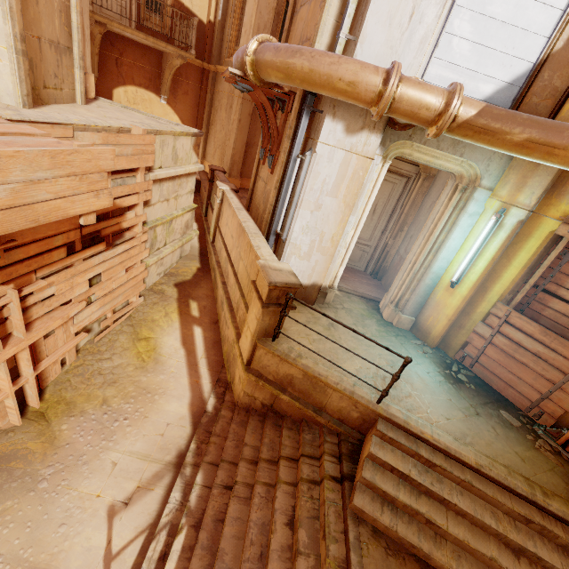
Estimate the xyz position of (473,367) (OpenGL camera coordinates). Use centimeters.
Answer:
(383, -169, -577)

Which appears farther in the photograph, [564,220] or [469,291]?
[469,291]

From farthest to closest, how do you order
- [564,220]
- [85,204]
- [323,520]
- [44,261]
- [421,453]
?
[564,220] > [44,261] > [421,453] > [323,520] > [85,204]

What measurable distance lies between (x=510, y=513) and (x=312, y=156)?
5926mm

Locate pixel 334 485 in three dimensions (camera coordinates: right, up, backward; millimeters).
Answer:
(701, -2812, -3973)

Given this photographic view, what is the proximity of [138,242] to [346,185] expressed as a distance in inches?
184

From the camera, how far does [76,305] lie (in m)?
5.09

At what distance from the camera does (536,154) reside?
13.0 ft

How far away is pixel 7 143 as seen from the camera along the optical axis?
2299mm

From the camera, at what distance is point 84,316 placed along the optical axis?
5512mm

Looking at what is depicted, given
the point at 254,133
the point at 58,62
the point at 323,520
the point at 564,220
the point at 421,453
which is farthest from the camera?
the point at 254,133

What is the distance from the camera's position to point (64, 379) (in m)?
5.50

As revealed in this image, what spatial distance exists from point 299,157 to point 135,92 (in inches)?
453

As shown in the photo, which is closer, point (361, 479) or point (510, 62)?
point (361, 479)

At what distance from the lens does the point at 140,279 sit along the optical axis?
23.2 ft

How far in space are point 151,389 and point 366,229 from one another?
22.6 feet

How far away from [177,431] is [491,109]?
731cm

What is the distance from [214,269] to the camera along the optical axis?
8.91 m

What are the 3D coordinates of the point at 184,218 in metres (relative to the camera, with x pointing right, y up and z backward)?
(-3.09, 2.05, -8.80)

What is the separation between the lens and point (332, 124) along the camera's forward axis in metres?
4.70

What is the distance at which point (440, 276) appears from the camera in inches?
235

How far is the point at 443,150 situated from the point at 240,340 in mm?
4994

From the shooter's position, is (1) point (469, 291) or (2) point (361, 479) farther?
(1) point (469, 291)
